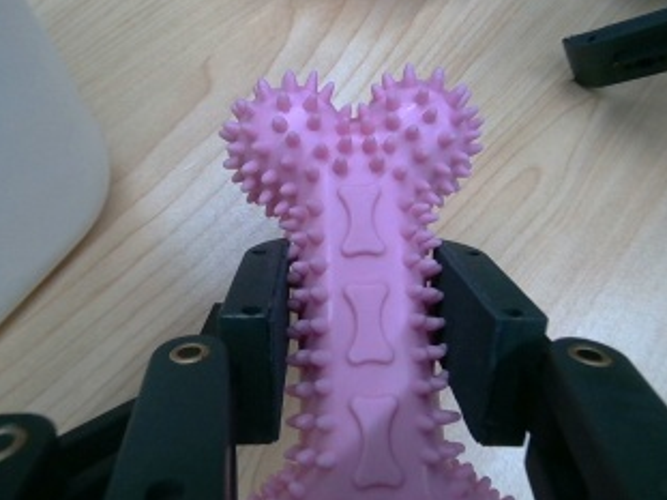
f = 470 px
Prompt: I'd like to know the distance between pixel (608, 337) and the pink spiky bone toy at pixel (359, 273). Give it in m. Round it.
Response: Approximately 0.12 meters.

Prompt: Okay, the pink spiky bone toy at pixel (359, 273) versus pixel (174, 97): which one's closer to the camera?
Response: The pink spiky bone toy at pixel (359, 273) sits closer.

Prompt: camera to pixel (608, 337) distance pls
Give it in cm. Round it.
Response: Roughly 16 centimeters.

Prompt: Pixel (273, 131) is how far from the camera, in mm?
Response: Roughly 91 millimeters from the viewpoint.

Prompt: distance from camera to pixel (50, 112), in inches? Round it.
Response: Estimated at 4 inches.

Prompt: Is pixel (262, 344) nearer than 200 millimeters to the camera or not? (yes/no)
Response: Yes

